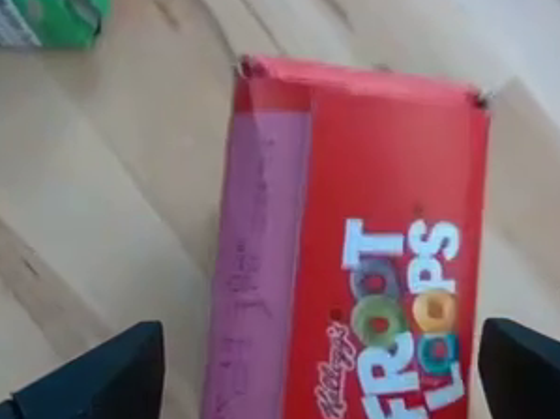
[request] Of the spot at (34, 187) and the spot at (396, 363), which one is farther from the camera?
A: the spot at (396, 363)
B: the spot at (34, 187)
[reply] B
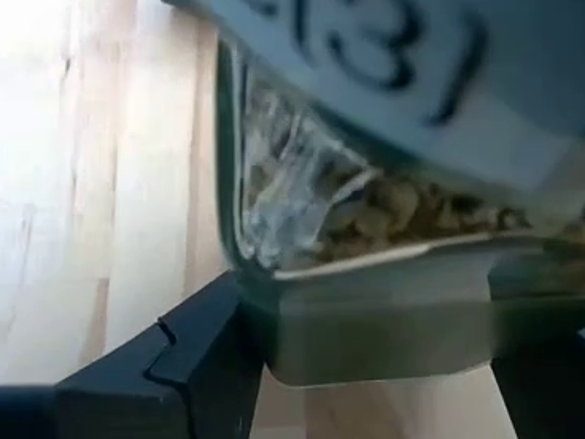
[request] Of the spot at (538, 323) and the spot at (81, 220), which one is farther from the camera?
A: the spot at (81, 220)
B: the spot at (538, 323)
[reply] A
